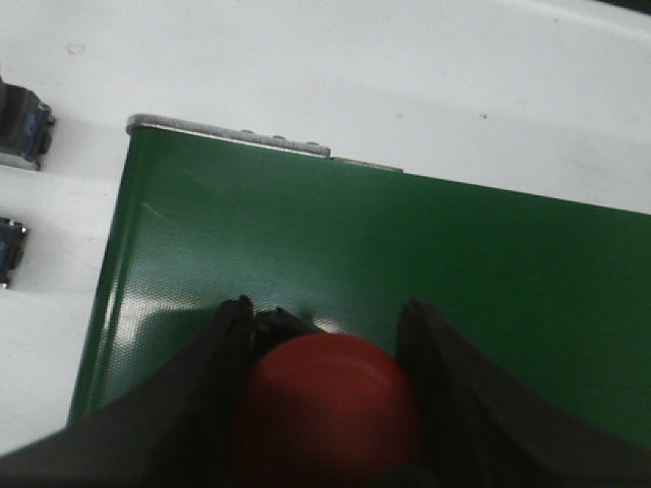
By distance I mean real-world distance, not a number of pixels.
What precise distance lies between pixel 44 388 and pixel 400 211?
178 millimetres

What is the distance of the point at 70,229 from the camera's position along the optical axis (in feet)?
0.801

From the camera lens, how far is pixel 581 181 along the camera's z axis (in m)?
0.312

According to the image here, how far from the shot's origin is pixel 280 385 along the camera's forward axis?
0.103 metres

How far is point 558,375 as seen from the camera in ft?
0.680

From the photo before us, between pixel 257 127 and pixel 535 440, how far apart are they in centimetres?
23.3

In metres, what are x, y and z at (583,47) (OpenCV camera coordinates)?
(0.171, -0.116, 0.336)

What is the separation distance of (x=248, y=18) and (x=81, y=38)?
0.295 ft

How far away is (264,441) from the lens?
0.100 meters

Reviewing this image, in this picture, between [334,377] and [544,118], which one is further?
[544,118]

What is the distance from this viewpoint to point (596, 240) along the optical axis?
0.225 m

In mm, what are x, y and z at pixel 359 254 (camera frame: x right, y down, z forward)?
(13, 13, 200)

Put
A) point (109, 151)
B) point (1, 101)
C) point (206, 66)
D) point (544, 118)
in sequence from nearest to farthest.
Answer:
point (1, 101) < point (109, 151) < point (206, 66) < point (544, 118)

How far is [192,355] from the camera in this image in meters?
0.094

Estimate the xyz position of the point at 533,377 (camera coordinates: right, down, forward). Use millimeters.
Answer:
(84, 64, 205)

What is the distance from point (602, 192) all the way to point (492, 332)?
163 mm

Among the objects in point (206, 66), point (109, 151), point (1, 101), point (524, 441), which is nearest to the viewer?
point (524, 441)

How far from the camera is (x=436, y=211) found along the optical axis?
211mm

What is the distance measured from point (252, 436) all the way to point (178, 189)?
0.370 feet

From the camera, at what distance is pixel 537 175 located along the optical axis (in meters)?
0.306

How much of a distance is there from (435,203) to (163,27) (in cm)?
18.1

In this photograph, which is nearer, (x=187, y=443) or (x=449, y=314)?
(x=187, y=443)
